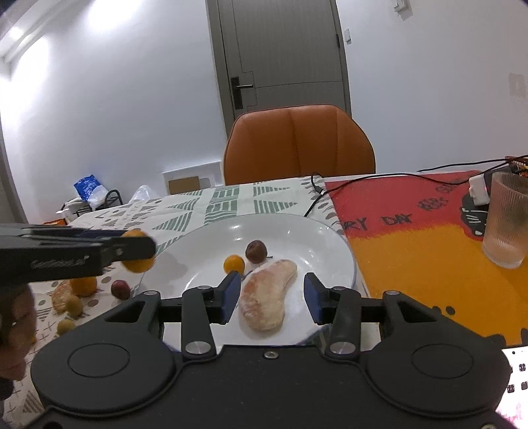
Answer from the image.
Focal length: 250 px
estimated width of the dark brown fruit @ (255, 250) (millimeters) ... 24
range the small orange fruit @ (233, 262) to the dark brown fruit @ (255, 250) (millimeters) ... 33
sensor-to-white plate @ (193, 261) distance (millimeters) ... 270
